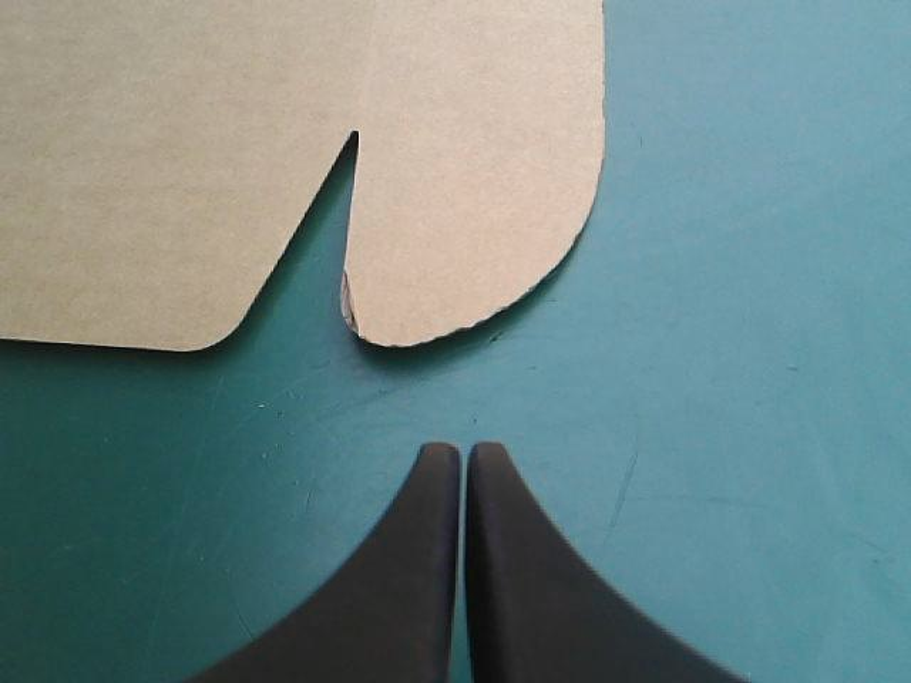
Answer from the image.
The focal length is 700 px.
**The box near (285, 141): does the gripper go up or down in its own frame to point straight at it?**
Up

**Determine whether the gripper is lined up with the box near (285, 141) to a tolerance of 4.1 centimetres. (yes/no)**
No

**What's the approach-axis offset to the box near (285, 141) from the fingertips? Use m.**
0.149 metres

